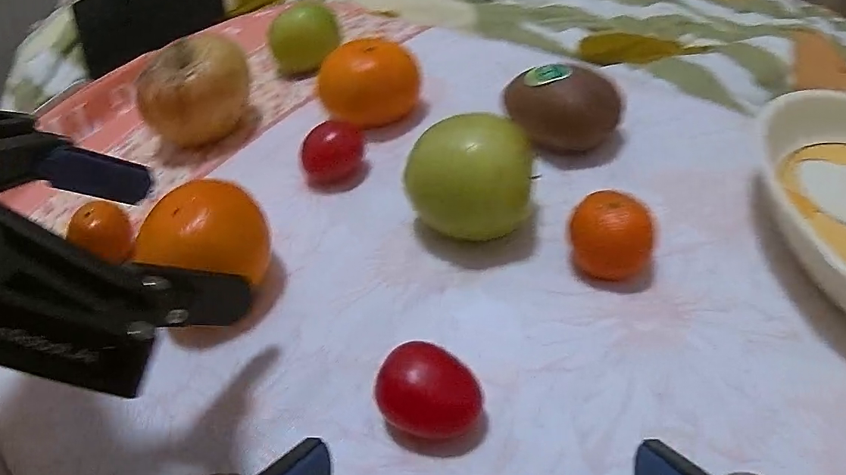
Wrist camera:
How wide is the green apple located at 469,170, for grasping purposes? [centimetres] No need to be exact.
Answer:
5 cm.
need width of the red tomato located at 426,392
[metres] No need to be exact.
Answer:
0.03 m.
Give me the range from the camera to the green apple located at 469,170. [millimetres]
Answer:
209 mm.
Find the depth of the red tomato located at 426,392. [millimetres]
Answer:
171 mm.
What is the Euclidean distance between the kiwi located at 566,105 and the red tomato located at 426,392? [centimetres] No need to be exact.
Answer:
16 cm.
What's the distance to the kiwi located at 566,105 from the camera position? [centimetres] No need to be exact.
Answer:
25 cm.
